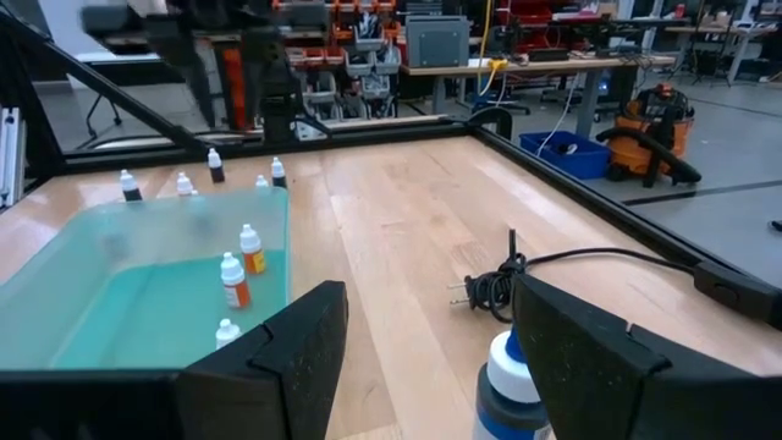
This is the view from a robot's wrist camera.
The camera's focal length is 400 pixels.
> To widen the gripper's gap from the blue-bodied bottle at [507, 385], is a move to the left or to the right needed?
left
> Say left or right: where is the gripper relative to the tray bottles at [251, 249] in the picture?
right
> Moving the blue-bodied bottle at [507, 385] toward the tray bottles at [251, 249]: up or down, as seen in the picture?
up
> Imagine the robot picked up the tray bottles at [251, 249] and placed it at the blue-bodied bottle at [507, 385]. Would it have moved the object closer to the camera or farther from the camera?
closer
